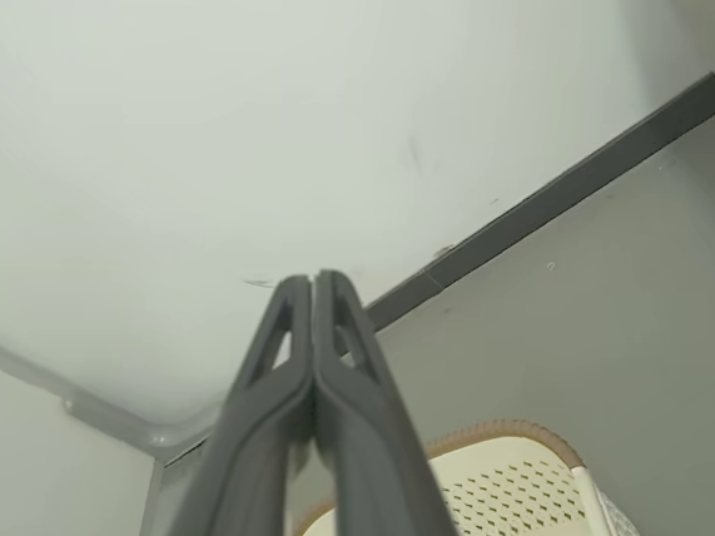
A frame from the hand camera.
950 millimetres — is pixel (x=507, y=254) closer than that to the camera? True or false?
=> True
Quick one: depth of pixel (x=574, y=203)? Tell me briefly.
=> That's 698 millimetres.
How far is pixel (x=641, y=58) from me, looking through this camera? Tell me briefly.
=> Approximately 595 millimetres.
Determine whether pixel (x=490, y=197) is positioned at a distance of less than 500 millimetres from the camera. True or false?
=> False
Pixel (x=400, y=144) is how far from the camera? Tell me briefly.
=> About 636 millimetres.
